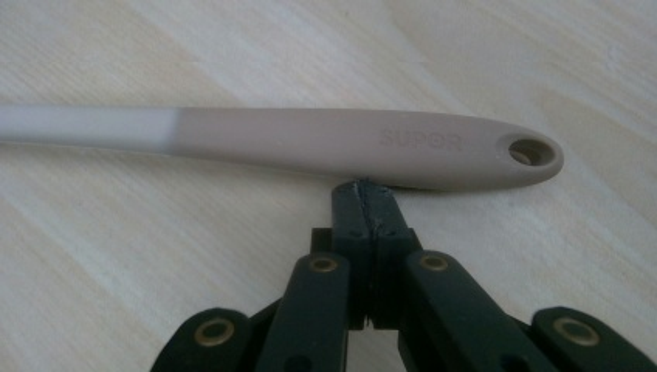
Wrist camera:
camera to point x=498, y=270 distance pls
[centimeters] Return JSON.
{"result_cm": 11.5}

Point x=392, y=217 vs point x=251, y=140, which is nearer the lens? Return JSON.
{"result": "point x=392, y=217"}

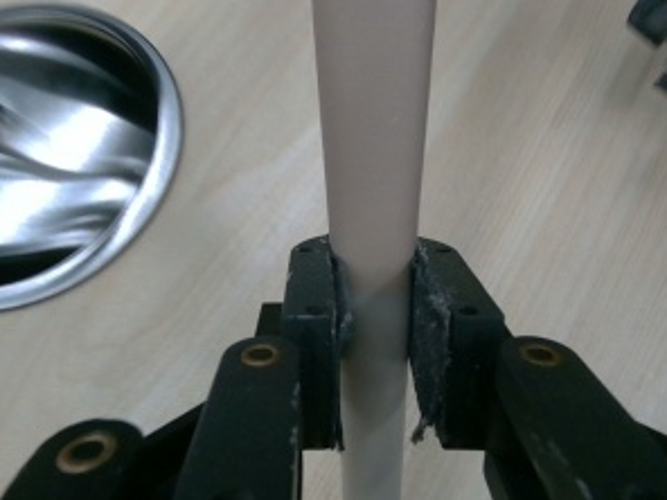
camera to point x=478, y=143 distance pls
[centimeters] Return JSON.
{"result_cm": 21.2}

Point x=354, y=494 vs point x=289, y=149, which is nearer the lens? Return JSON.
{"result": "point x=354, y=494"}

